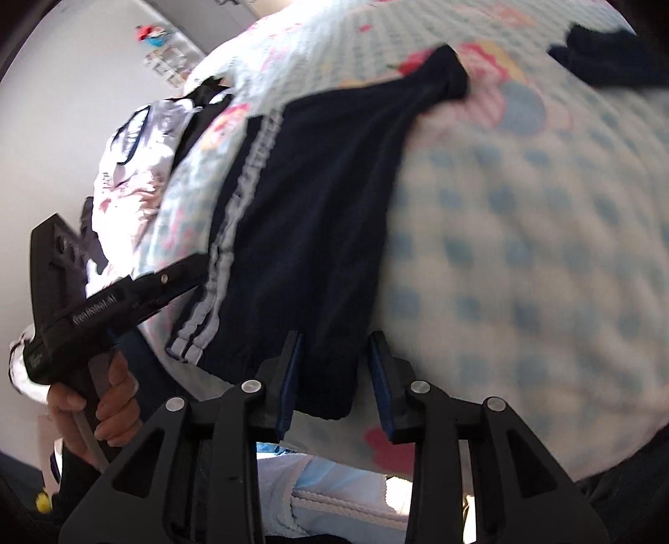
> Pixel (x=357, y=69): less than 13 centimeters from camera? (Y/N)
N
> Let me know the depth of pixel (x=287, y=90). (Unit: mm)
Somewhere near 292 millimeters.
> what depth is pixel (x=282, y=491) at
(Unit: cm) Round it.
Roughly 18 centimeters from the viewpoint.
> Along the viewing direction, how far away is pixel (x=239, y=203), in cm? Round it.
Roughly 20 centimeters from the viewpoint.
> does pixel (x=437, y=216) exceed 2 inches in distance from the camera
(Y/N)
Y
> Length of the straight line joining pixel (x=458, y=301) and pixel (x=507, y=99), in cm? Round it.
Looks like 16 centimeters.
